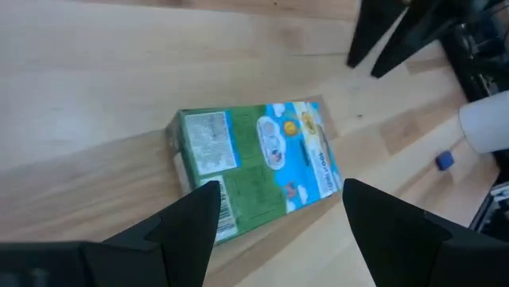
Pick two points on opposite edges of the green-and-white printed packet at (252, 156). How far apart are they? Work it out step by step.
Real size ≈ 6.8 cm
Edge pixels: (238, 107), (272, 219)
Apparent size = √((272 − 238)² + (219 − 107)²) = 117 px
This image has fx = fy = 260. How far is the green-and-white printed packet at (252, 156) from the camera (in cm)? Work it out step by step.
Distance = focal length × real size ÷ apparent size = 260 × 6.8 ÷ 117 = 15.1 cm
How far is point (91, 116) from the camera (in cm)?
13.7
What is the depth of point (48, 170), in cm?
12.1
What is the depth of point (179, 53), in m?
0.179
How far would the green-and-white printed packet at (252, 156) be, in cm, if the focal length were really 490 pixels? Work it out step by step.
Distance = focal length × real size ÷ apparent size = 490 × 6.8 ÷ 117 = 28.5 cm
